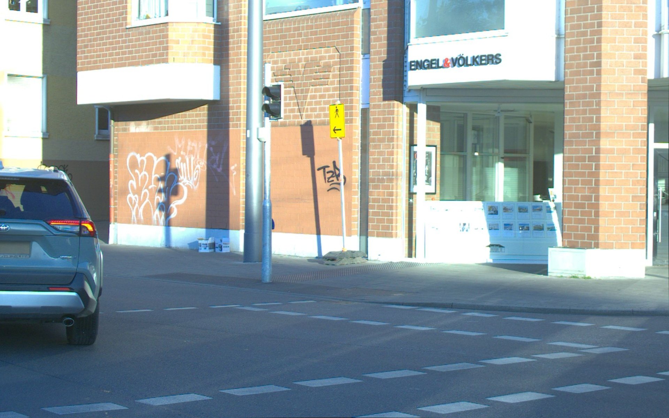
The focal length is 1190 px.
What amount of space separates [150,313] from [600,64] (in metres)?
8.90

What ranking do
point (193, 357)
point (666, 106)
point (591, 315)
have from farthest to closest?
point (666, 106) → point (591, 315) → point (193, 357)

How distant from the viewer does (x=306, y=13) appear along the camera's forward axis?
2419 cm

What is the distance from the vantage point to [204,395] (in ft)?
27.8

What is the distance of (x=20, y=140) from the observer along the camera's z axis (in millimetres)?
34860

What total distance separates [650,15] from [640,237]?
3.51 metres

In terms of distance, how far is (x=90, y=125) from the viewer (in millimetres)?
36529

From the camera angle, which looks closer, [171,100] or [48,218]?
[48,218]

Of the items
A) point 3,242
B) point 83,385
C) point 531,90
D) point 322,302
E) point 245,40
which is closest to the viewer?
point 83,385

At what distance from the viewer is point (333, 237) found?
77.3ft

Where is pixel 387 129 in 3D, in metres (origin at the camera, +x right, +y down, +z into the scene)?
(1.05, -1.41, 22.46)

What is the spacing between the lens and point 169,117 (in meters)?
27.3

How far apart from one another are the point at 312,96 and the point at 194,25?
3358mm

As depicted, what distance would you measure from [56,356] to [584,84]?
37.8 ft

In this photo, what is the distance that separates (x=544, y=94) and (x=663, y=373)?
12436 millimetres

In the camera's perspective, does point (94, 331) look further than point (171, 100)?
No

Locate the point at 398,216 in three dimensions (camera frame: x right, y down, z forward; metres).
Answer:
(1.23, 0.21, 22.33)

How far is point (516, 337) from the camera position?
40.9 feet

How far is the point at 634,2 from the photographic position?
1897cm

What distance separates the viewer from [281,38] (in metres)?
24.6

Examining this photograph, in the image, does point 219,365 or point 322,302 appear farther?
point 322,302

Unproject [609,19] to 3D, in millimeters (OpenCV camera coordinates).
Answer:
(4425, -2942, 19069)

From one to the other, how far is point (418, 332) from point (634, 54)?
8.23 meters
